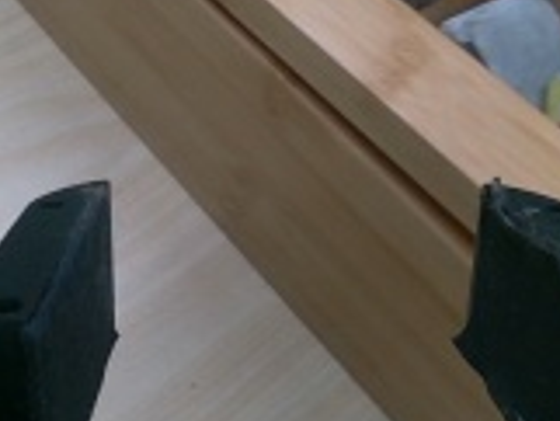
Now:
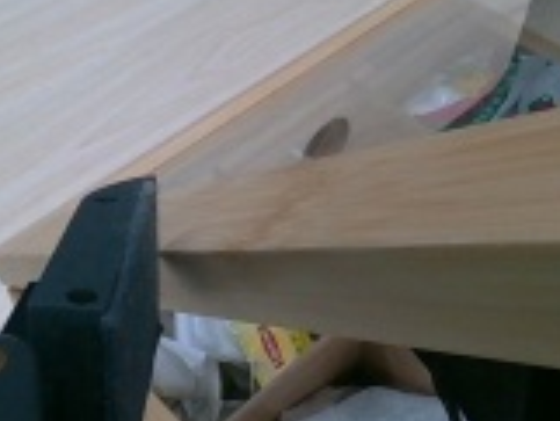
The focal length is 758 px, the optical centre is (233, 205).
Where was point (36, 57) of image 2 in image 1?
out of view
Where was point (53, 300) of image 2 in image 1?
on the gripper
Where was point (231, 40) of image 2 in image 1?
out of view
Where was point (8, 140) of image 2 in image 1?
out of view
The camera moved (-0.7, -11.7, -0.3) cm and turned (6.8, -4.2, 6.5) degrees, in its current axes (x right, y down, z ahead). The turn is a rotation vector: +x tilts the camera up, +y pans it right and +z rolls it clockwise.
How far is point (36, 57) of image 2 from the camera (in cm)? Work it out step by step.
In image 1: out of view, so can't triangulate
Depth by eye ≈ 42.1 cm
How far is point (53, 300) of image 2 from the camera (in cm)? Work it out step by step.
In image 1: it moves with the camera, so can't triangulate
Depth by eye ≈ 7.5 cm
